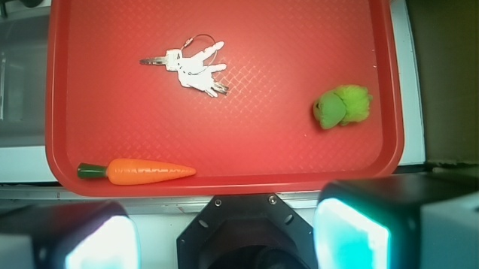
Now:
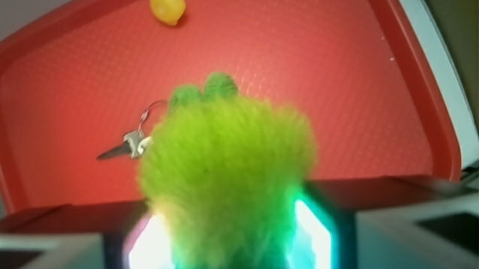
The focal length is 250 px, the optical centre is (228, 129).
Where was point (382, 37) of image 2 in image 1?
[373, 50]
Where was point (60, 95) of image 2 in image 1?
[127, 6]
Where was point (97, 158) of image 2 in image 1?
[139, 62]
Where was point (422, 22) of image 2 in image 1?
[405, 51]
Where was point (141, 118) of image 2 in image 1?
[185, 43]
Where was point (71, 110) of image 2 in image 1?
[131, 20]
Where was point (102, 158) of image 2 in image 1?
[143, 63]
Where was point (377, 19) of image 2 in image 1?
[374, 36]
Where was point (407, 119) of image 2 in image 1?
[372, 111]
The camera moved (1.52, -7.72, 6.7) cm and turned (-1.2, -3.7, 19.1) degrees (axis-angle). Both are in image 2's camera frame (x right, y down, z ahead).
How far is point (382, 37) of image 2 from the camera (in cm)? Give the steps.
In image 1: (373, 50)
Lens distortion: too large to triangulate
Depth: about 21.5 cm
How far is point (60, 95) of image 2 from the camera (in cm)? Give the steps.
In image 1: (127, 6)
Lens distortion: too large to triangulate
Depth: about 23.1 cm
